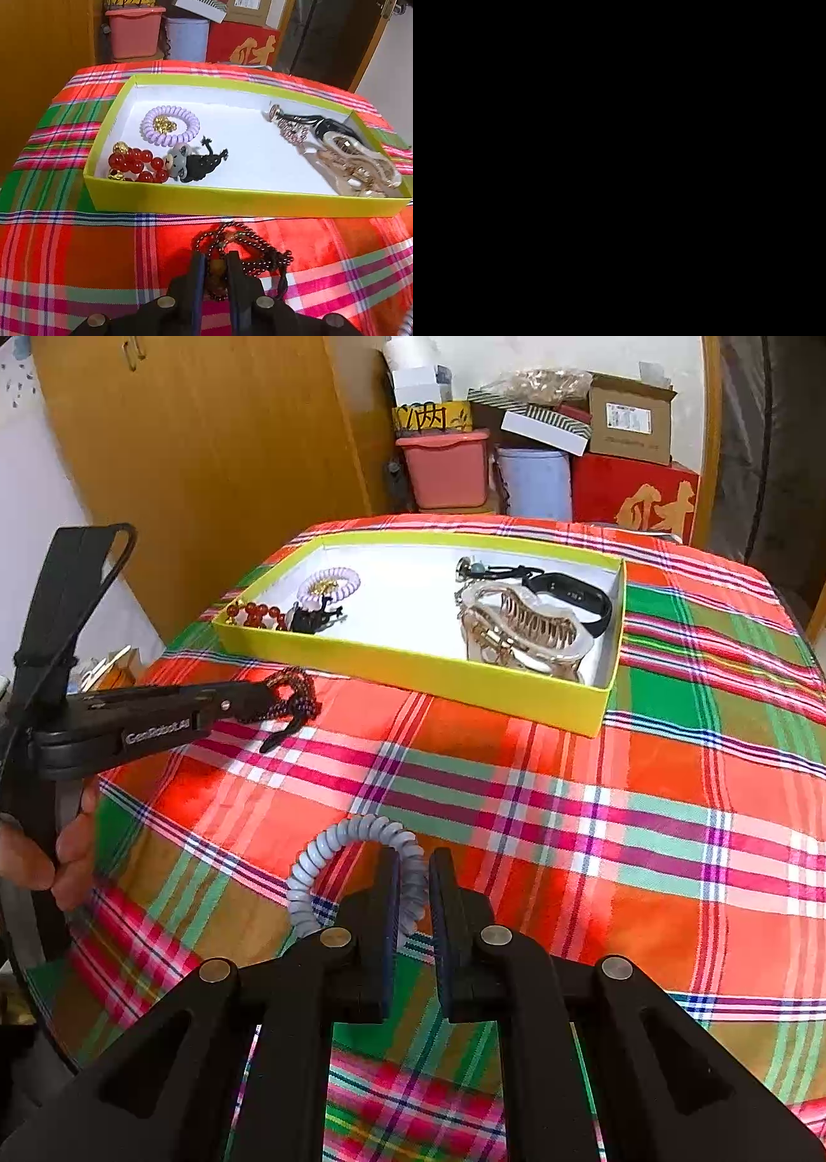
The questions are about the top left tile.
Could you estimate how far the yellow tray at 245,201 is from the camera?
About 13.8 cm.
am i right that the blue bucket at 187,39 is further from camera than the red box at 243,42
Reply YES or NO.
NO.
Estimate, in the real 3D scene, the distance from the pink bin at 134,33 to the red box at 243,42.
About 55.0 cm.
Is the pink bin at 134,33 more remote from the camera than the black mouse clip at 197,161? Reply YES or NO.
YES.
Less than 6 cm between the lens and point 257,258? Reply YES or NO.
NO.
